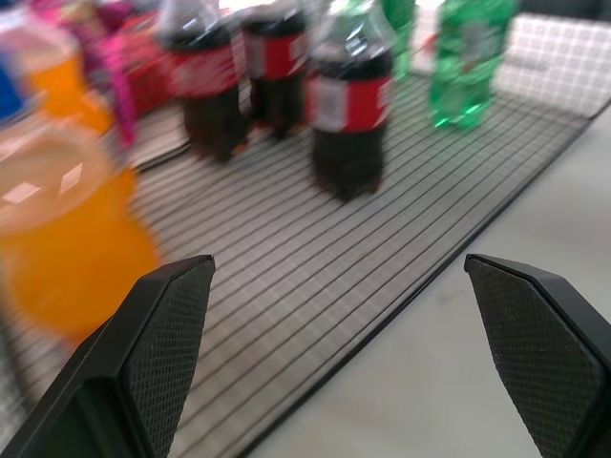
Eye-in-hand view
Prompt: Is it the case that point (283, 343) lies farther from the camera than point (521, 267)?
Response: yep

Prompt: Camera-to-point (247, 319) range? Give it in cm. Leave out the unit.
Response: 22.4

Prompt: How far does the camera sit from point (136, 303)? Give it in cm. Leave out the unit.
Response: 7.1

